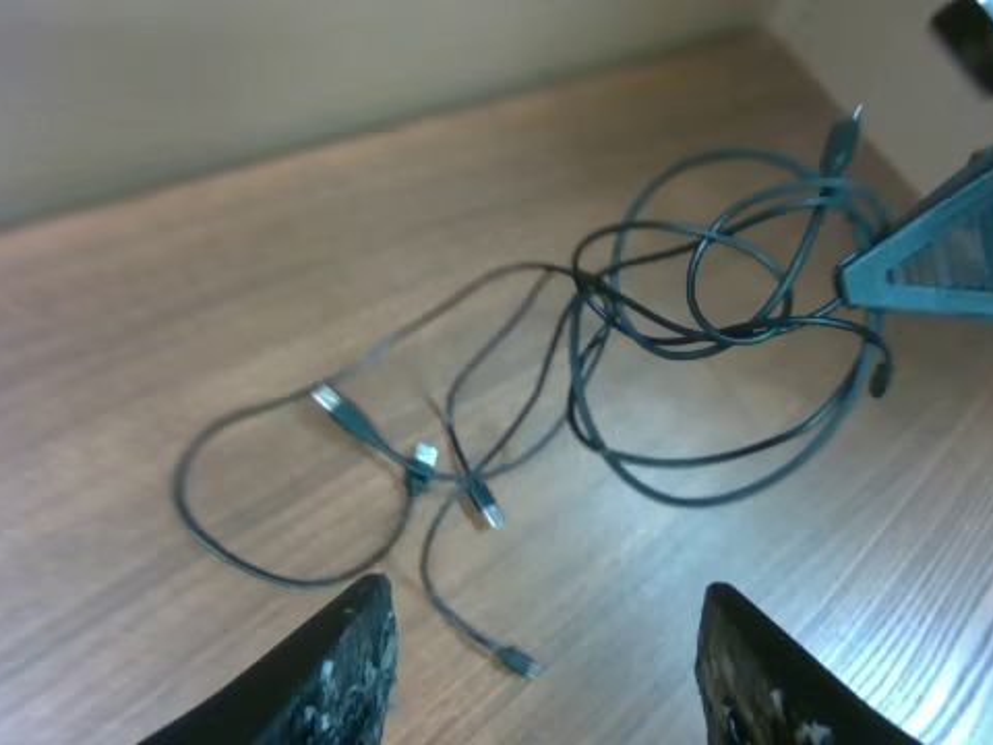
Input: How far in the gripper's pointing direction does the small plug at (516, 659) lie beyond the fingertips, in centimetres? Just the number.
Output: 21
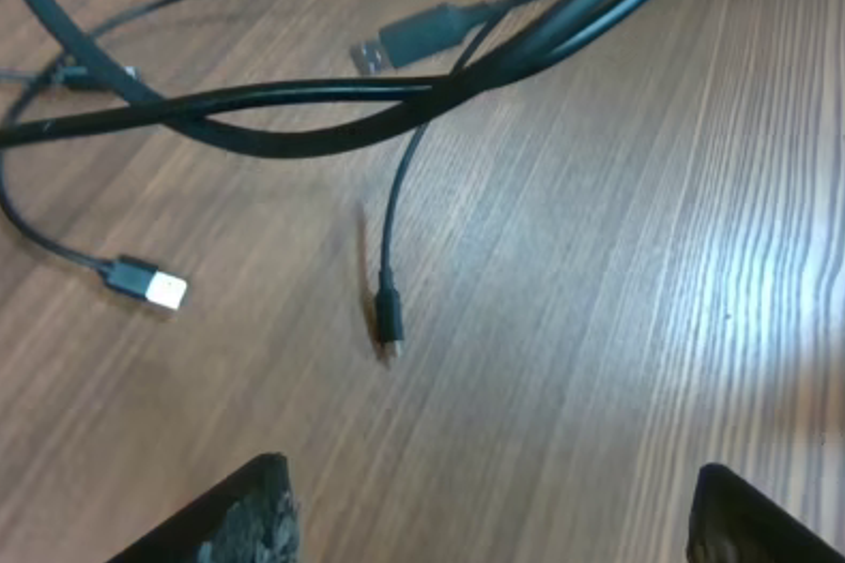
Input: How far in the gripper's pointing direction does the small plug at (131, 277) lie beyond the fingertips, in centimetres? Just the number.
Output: 18
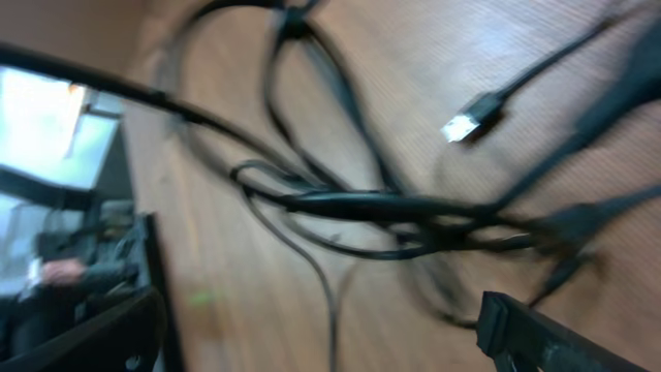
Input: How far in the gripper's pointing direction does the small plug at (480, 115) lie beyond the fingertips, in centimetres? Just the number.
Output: 10
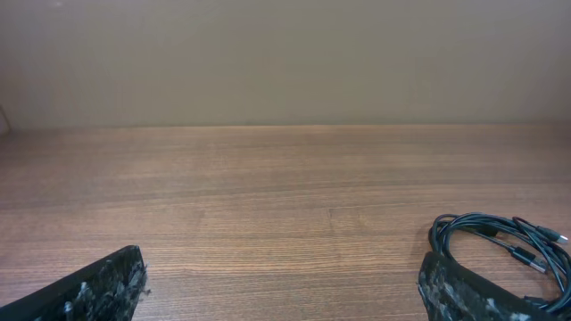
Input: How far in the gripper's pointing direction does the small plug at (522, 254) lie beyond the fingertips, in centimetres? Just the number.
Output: 16
